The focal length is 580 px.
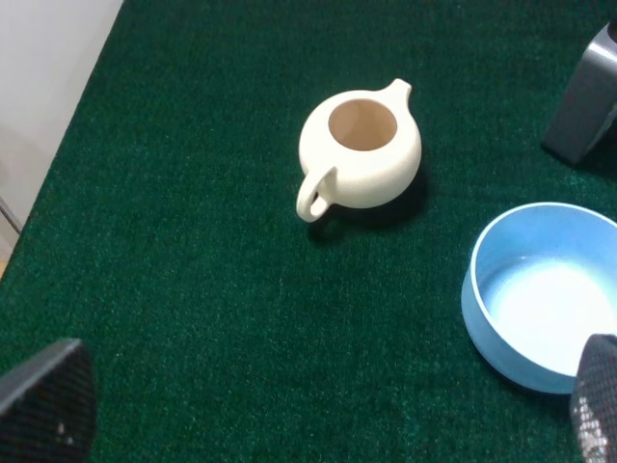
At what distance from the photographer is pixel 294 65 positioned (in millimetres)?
520

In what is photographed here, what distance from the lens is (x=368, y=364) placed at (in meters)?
0.35

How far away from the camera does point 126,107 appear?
486 millimetres

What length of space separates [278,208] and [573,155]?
21.7cm

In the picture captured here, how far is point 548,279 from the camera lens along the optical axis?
0.38 metres

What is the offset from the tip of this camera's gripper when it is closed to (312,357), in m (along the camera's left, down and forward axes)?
(0.004, 0.045, 0.229)

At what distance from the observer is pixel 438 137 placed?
1.520ft

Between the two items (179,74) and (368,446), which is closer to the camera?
(368,446)

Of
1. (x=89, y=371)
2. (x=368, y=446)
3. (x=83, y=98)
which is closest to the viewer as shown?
(x=89, y=371)

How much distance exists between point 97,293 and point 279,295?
0.12m

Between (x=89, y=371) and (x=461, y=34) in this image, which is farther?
(x=461, y=34)

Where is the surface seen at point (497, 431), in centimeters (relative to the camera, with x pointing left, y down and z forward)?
(-10.3, 11.1, 33.0)

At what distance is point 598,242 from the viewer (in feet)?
1.19

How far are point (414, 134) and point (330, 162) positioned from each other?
6.2cm

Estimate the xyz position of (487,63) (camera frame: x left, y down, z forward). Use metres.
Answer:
(-0.152, -0.149, 0.516)

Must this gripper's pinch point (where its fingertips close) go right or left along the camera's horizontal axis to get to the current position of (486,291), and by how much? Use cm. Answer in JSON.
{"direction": "right", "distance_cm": 10.8}

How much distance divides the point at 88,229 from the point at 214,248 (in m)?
0.09

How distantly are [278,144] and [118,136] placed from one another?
127 millimetres

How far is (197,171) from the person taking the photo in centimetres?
44.4

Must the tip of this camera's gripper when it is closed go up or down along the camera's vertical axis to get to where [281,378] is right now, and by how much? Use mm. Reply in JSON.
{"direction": "down", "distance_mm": 55}

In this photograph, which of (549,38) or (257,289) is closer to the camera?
(257,289)

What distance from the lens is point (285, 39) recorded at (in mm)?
543

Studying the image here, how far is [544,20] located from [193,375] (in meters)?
0.46

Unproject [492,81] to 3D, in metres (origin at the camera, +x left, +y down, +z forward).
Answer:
(-0.152, -0.130, 0.502)

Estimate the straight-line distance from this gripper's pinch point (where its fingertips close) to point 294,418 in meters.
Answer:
0.22

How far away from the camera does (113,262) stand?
392 millimetres

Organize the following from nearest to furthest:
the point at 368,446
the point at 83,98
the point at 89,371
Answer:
the point at 89,371
the point at 368,446
the point at 83,98
